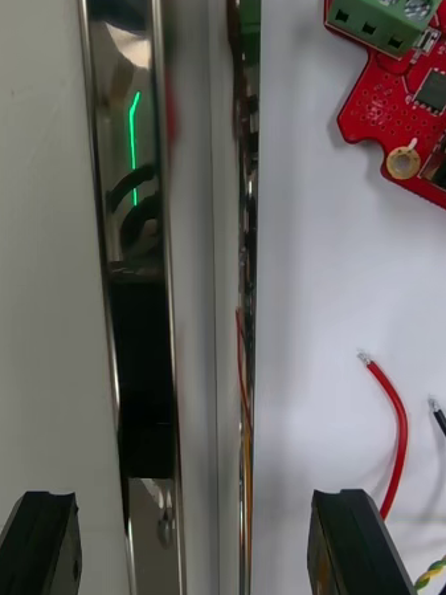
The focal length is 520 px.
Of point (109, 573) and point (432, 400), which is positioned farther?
point (109, 573)

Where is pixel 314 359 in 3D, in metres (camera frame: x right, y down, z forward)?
(0.020, 0.014, 0.120)

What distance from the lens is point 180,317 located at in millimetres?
87

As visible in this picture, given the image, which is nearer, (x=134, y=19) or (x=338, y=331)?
(x=134, y=19)

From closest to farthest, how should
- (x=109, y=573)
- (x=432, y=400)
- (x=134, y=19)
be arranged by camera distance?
(x=134, y=19)
(x=432, y=400)
(x=109, y=573)

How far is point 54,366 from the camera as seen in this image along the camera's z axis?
0.416ft

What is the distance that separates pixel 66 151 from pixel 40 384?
58 mm

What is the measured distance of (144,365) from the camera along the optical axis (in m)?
0.09

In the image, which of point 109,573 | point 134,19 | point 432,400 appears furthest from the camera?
point 109,573

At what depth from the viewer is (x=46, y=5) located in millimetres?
96

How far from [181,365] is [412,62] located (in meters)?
0.07

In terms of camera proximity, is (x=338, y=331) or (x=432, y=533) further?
(x=432, y=533)

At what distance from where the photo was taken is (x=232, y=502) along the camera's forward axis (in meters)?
0.13

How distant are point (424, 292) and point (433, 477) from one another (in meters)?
0.05

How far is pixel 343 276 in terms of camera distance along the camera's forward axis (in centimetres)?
11.2

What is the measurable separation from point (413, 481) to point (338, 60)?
0.324 feet

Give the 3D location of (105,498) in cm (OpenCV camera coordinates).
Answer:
(-3.1, 5.3, 14.2)

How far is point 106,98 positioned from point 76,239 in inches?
1.98

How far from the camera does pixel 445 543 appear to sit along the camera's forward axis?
13.9cm

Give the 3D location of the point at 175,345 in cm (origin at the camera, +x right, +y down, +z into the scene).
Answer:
(-0.8, 0.8, 8.7)

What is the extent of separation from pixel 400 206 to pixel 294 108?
0.096 ft

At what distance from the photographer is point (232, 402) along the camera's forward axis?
11.9cm

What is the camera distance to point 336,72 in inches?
3.81
